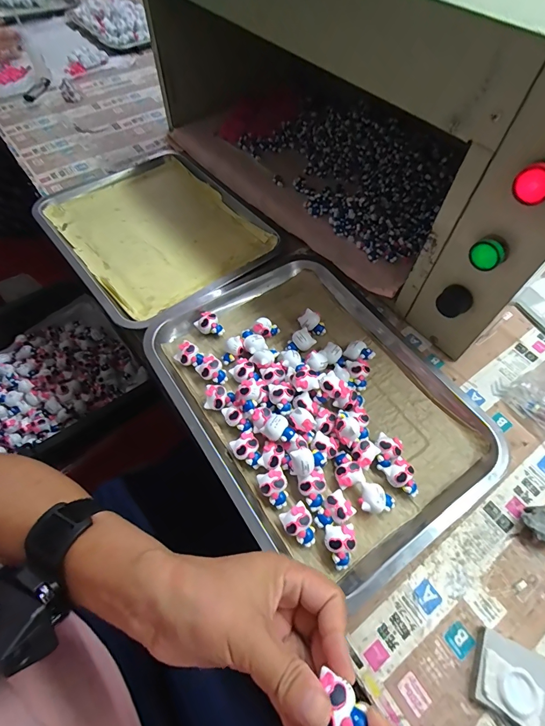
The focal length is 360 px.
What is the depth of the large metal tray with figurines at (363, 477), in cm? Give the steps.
Edges: (174, 306), (423, 552)
True size ≈ 38.1 cm
Size in the image = √((423 − 174)² + (552 − 306)²) = 350 px
Depth = focal length × true size / size in the image = 360 × 38.1 / 350 = 39.2 cm
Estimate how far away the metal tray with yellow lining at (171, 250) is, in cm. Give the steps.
Edges: (36, 206), (277, 253)
True size ≈ 38.2 cm
Size in the image = √((277 − 36)² + (253 − 206)²) = 246 px
Depth = focal length × true size / size in the image = 360 × 38.2 / 246 = 55.9 cm
